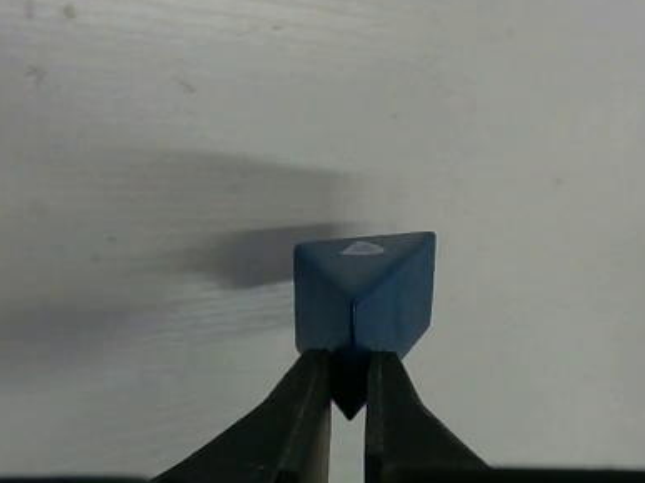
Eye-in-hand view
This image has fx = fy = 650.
Comparing how far the spot at pixel 422,323 and the spot at pixel 419,447 are from the camera, the farther is the spot at pixel 422,323.
In this image, the depth of the spot at pixel 382,45 is roughly 19.0 centimetres.
The spot at pixel 535,368 is farther from the camera than the spot at pixel 397,243 by 8.7 centimetres.
The real-world distance between the spot at pixel 290,87 and the spot at pixel 422,323 is approximately 7.4 centimetres.
Going straight from the spot at pixel 382,45 to the spot at pixel 247,9 covers 4.1 centimetres.
The straight-line distance between the spot at pixel 419,447 and the spot at pixel 535,368 is 19.3 centimetres.
The photo places the spot at pixel 247,9 at a depth of 17.0 centimetres.
The distance between the camera and the spot at pixel 290,87 comes out to 18.1 centimetres.
